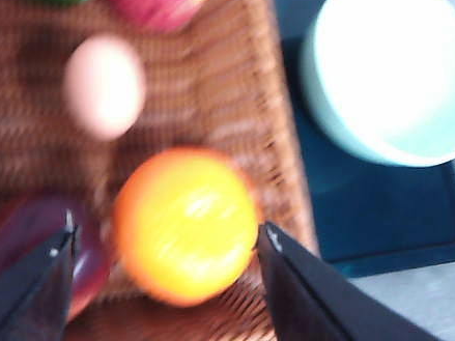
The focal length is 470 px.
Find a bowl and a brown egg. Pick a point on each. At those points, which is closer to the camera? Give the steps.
Bowl: pixel (395, 81), depth: about 37.3 cm
Brown egg: pixel (105, 79), depth: about 26.1 cm
Depths: 26.1 < 37.3
Closer: brown egg
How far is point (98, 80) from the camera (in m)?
0.261
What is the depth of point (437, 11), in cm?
35.4
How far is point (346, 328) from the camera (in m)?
0.079
